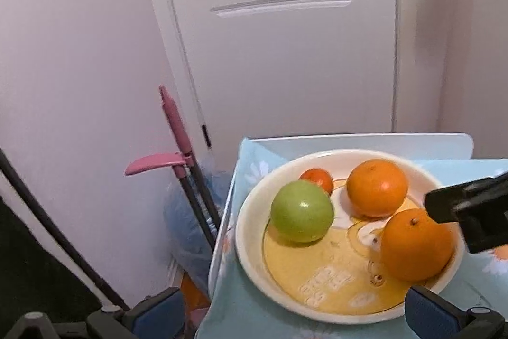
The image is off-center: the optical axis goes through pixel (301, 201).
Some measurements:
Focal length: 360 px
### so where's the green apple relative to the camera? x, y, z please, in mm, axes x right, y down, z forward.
(6, 1, 301)

